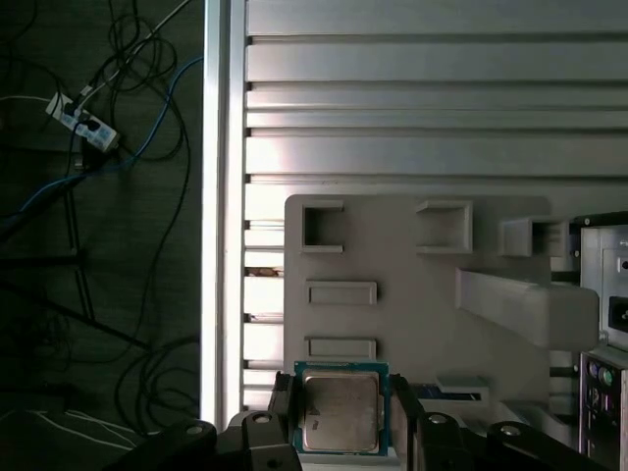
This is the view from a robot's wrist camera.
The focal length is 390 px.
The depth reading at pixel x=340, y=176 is 33.1 cm.
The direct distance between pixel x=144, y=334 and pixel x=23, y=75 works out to 90.1 cm.
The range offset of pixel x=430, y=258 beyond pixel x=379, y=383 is 16.5 cm.
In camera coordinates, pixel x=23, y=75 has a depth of 120.8 cm.
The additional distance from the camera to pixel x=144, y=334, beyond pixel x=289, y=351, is 88.1 cm.
